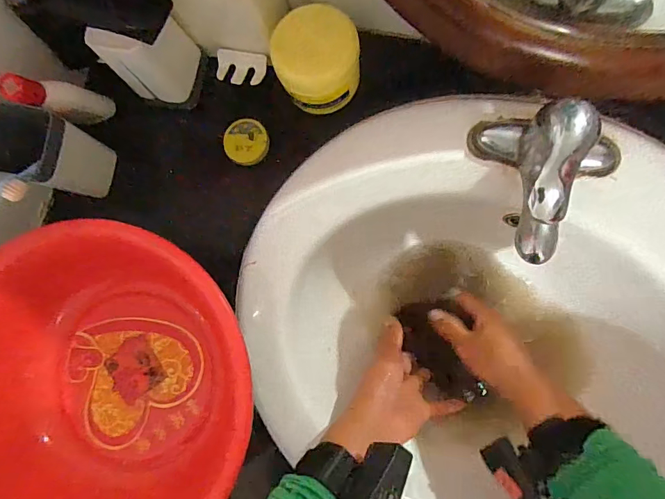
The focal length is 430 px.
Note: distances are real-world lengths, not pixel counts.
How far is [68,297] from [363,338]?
32.3 cm

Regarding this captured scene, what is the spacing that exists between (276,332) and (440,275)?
0.22 meters

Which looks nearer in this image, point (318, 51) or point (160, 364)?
point (318, 51)

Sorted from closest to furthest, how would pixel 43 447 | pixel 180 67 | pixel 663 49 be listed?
pixel 663 49 < pixel 43 447 < pixel 180 67

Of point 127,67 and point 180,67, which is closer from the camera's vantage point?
point 127,67

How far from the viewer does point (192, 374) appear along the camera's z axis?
1.431ft

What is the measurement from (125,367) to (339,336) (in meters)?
0.23

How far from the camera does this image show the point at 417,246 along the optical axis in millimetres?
528

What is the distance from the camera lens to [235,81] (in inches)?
17.82

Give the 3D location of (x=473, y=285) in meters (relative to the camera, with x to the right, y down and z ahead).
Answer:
(0.171, 0.043, 0.535)

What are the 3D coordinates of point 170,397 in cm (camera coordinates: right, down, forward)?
(-16.4, 15.0, 43.2)

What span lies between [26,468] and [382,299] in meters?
0.40

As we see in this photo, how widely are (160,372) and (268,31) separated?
350 millimetres

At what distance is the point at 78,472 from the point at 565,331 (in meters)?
0.54

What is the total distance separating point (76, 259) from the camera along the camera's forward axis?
412 mm

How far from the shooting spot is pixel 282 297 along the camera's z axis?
1.447 feet

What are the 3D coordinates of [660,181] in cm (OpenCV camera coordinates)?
(29.5, -6.2, 40.5)

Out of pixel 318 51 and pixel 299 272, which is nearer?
pixel 318 51

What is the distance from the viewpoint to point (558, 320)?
0.50 meters

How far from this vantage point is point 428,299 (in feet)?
1.75

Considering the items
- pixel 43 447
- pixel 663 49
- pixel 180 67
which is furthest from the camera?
pixel 180 67

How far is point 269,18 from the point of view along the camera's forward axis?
1.318 feet

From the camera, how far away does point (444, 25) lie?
36.9 centimetres
